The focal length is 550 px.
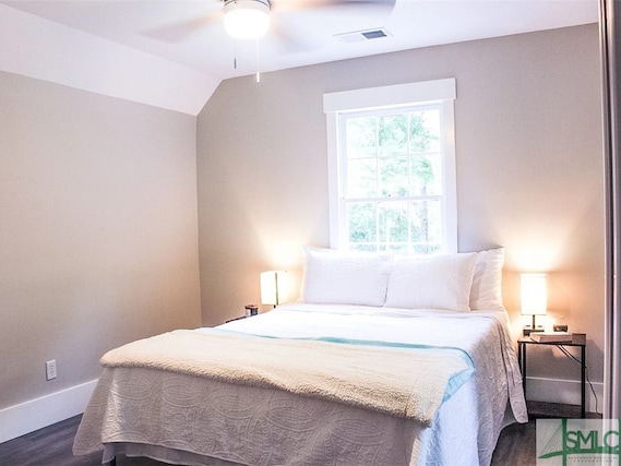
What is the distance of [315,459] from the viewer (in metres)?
2.08

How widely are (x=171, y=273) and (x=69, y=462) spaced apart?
1870mm

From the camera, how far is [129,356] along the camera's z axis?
259 cm

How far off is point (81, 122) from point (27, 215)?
2.49 ft

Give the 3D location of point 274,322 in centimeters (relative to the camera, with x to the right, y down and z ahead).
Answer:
(-22, 54, 329)

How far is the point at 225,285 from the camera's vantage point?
475 cm

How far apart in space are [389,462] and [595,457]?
878 mm

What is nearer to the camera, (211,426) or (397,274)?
(211,426)

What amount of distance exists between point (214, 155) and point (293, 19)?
6.04 ft

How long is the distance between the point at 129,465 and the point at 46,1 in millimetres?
2448

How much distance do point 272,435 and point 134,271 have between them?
234 centimetres

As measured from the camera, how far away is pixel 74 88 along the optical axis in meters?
3.66

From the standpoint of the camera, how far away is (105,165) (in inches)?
154

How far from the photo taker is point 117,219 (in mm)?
4002

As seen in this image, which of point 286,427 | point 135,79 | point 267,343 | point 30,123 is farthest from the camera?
point 135,79

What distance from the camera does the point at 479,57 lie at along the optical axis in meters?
3.80

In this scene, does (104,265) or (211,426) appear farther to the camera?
(104,265)

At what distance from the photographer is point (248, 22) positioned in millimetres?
2754

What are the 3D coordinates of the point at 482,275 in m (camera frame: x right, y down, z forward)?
(1.14, 0.28, 3.66)

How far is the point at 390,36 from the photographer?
12.0ft

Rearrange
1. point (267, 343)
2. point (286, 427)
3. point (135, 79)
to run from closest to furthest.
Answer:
point (286, 427) < point (267, 343) < point (135, 79)

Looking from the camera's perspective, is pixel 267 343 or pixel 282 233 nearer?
pixel 267 343

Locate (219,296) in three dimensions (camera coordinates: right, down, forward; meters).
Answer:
(-0.79, 0.55, 4.77)
